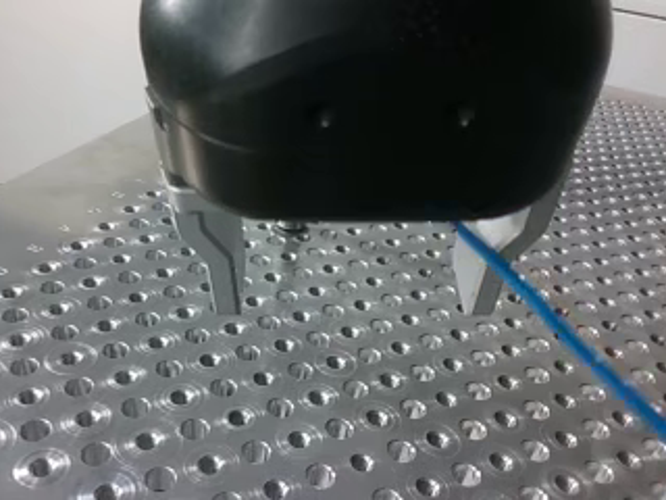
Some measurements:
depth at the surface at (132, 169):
33.4 centimeters
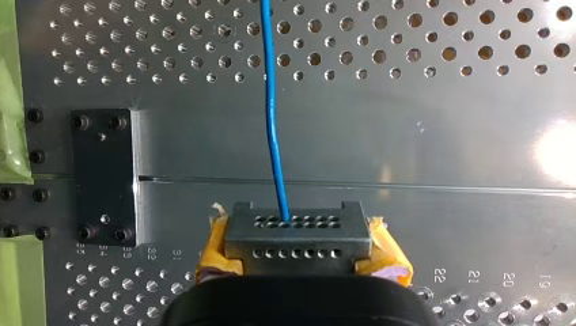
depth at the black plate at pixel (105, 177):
29.7 centimeters
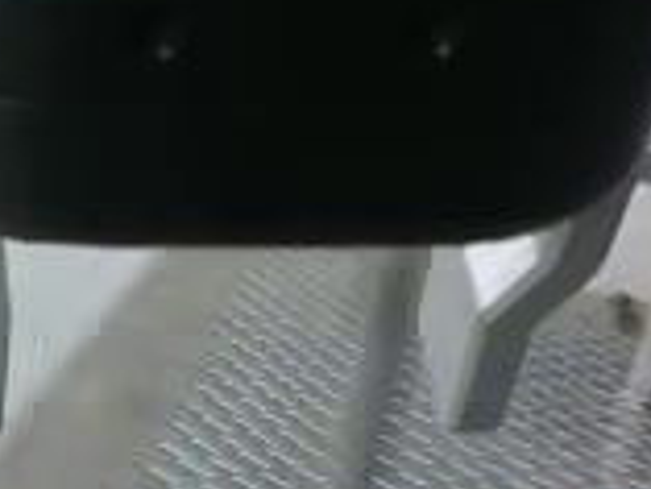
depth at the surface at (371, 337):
29.0 centimeters
